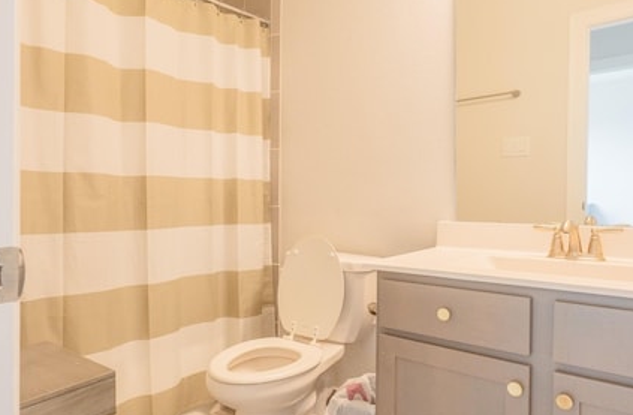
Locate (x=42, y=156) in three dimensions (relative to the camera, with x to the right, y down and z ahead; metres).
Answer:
(-0.92, -0.17, 1.47)

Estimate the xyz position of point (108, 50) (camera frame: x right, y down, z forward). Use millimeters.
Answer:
(-778, -586, 1646)

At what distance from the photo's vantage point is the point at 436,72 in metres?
1.72

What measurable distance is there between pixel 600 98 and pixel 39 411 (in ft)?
5.52

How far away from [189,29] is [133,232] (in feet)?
2.98

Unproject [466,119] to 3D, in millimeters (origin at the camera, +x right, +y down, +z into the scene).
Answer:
(547, -323, 1652)

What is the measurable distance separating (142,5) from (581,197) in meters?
1.73

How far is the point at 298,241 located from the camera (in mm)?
1983

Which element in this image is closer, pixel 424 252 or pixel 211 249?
pixel 424 252

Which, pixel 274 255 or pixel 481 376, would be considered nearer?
pixel 481 376

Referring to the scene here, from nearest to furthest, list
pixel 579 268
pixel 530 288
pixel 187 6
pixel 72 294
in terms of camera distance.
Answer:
pixel 530 288 < pixel 579 268 < pixel 72 294 < pixel 187 6

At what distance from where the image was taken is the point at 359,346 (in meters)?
1.88

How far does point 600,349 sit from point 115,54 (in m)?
1.79

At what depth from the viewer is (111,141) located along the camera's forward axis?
1.64 m

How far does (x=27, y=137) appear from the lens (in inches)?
56.5

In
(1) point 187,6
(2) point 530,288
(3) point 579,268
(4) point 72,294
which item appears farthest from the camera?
(1) point 187,6

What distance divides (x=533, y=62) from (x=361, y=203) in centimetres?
82

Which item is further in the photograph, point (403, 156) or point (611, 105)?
point (403, 156)

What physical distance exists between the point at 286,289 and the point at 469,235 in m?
0.78

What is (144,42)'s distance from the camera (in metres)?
1.73

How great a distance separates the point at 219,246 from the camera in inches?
79.3

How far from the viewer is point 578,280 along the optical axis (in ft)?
3.46

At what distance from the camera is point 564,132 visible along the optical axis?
4.84 feet
